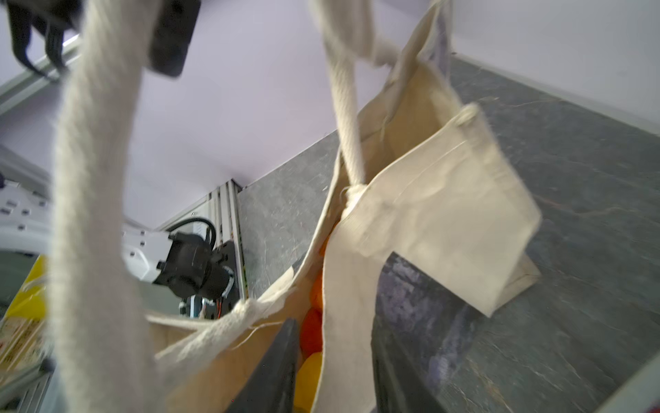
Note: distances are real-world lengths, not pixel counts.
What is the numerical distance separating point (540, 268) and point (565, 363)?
3.99 inches

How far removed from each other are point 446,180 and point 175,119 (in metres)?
0.629

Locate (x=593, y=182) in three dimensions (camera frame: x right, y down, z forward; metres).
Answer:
(0.386, -0.022, 0.343)

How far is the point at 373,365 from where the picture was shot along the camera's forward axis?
0.285ft

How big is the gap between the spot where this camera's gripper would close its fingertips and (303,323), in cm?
17.6

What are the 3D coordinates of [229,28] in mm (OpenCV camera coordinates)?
(-220, -336, 488)

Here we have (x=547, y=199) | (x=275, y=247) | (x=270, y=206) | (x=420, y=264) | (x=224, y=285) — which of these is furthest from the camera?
(x=270, y=206)

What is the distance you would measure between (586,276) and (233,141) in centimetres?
72.9

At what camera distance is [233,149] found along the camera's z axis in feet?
2.147

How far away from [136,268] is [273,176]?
362 mm

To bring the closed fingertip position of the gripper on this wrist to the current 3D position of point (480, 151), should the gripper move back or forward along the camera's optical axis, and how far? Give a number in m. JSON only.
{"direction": "forward", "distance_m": 0.067}

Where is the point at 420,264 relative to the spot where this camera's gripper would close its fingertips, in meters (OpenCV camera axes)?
(0.071, -0.002, 0.092)

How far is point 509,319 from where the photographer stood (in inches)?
11.57

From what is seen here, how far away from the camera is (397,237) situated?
176mm

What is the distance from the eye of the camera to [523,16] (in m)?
0.458

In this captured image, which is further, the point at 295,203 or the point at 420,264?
the point at 295,203

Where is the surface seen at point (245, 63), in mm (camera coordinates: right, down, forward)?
(-204, -294, 538)

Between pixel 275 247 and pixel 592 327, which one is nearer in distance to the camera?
pixel 592 327

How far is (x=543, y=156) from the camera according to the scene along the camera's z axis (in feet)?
1.286

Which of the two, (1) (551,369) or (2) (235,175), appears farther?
(2) (235,175)

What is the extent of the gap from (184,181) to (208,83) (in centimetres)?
27.5

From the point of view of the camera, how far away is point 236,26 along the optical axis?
0.491m

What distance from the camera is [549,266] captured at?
1.011 feet

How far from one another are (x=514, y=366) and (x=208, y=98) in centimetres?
71.5

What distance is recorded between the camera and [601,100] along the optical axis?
406mm

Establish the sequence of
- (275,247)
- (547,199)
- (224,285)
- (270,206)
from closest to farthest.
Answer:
1. (547,199)
2. (224,285)
3. (275,247)
4. (270,206)

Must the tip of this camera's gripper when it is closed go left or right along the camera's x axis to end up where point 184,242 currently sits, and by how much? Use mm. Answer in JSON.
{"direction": "left", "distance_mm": 253}
